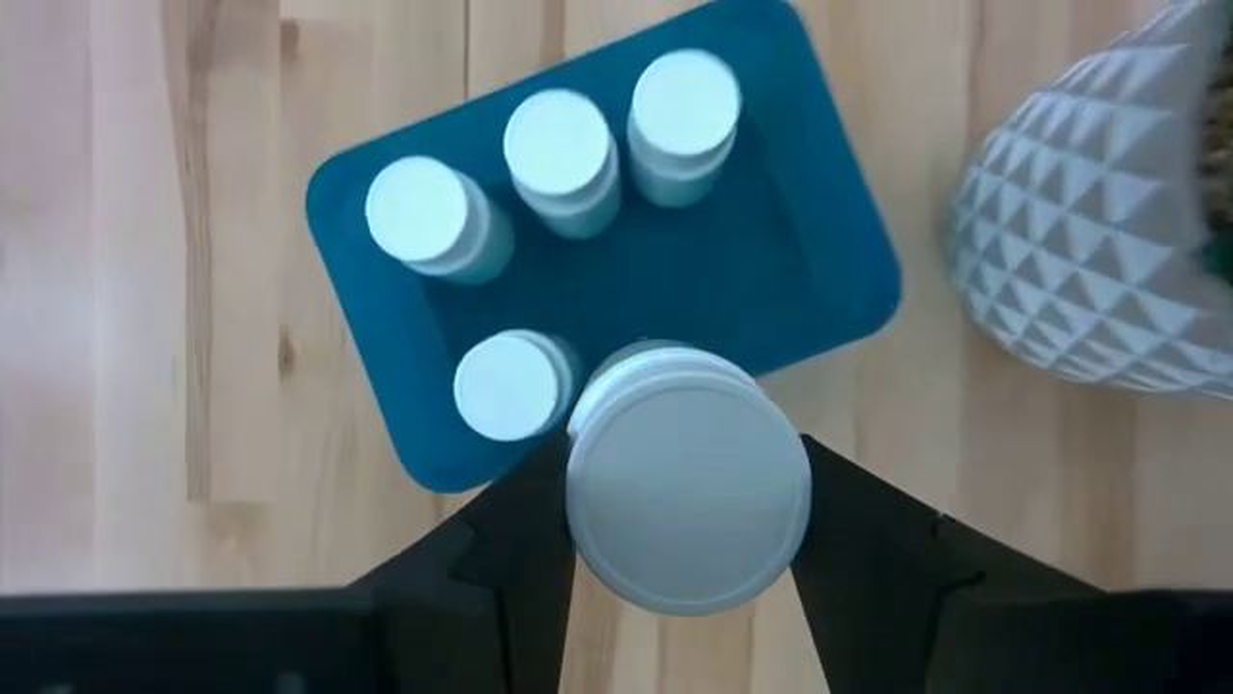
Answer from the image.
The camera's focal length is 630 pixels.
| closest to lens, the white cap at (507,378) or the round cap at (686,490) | The round cap |
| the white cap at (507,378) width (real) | 0.036 m |
